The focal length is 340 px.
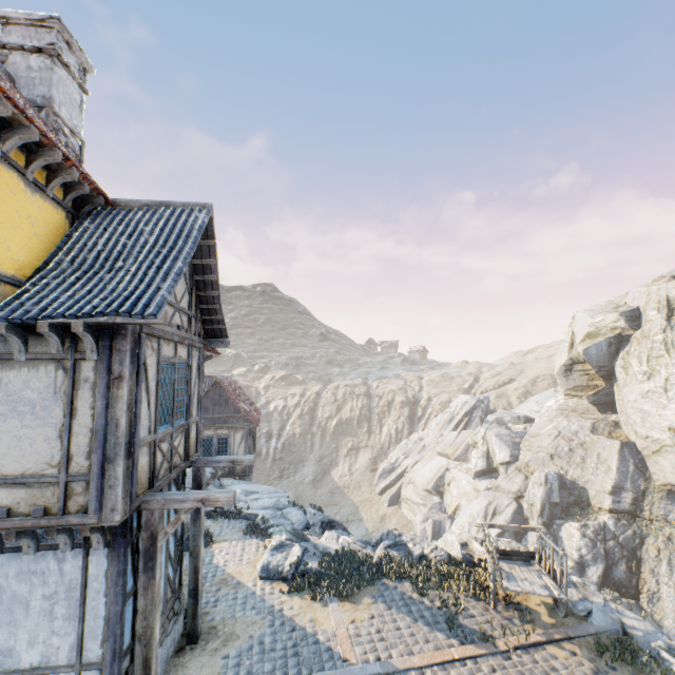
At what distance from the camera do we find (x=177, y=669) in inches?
280

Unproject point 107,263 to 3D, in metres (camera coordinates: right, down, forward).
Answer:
(-4.20, -1.35, 6.15)

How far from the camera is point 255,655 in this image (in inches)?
293

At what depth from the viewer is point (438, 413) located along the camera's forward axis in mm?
50844

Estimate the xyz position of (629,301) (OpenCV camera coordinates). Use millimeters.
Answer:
(24707, -3083, 28594)

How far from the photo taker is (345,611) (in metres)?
8.80

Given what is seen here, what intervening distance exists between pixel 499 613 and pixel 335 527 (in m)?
6.77

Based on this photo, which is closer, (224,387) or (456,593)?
(456,593)

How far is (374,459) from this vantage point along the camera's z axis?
147 ft

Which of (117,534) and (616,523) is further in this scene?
(616,523)

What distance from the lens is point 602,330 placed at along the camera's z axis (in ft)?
92.9

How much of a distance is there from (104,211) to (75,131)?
3.43 m

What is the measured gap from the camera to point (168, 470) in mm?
6902

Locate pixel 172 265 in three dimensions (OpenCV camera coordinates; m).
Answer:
(-3.00, -1.31, 6.14)

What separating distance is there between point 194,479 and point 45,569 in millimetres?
3039

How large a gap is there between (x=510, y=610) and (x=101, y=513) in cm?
993

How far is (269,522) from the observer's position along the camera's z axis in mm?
13406

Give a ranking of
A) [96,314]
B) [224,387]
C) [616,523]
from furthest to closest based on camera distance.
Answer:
[616,523], [224,387], [96,314]

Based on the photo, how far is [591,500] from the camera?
78.2 feet

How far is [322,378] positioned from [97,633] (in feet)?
220

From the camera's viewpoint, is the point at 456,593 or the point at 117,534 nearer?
the point at 117,534

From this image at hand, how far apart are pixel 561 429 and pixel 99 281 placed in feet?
113

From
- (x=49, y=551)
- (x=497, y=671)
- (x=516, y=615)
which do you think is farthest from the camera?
(x=516, y=615)
